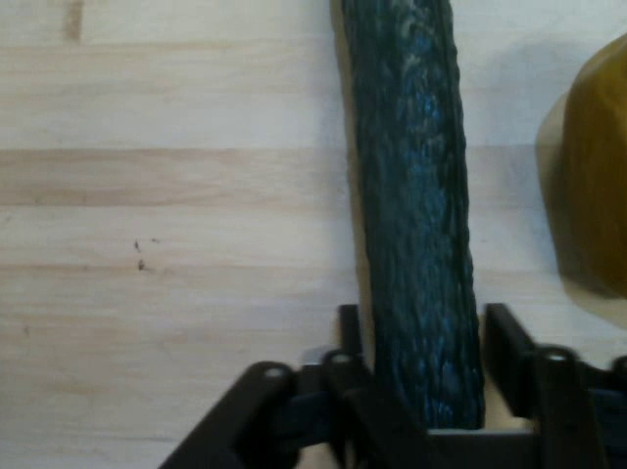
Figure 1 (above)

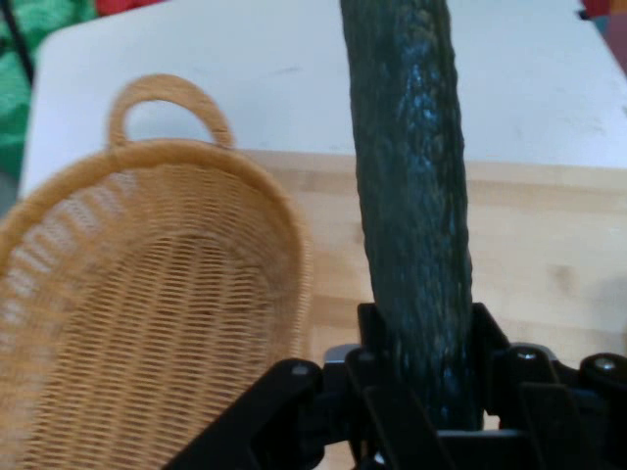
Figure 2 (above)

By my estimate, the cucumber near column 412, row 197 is 0.150 m from the camera.
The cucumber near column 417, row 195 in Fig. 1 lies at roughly 0.185 m from the camera.
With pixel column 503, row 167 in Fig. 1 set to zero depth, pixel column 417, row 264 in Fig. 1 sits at -0.039 m.
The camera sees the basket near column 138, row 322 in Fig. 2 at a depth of 0.477 m.
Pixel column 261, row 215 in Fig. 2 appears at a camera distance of 0.454 m.
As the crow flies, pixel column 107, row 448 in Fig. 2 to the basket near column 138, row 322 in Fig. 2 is 0.096 m.
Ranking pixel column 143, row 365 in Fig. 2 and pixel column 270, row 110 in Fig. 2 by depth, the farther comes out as pixel column 270, row 110 in Fig. 2.
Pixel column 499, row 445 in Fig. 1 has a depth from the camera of 0.105 m.
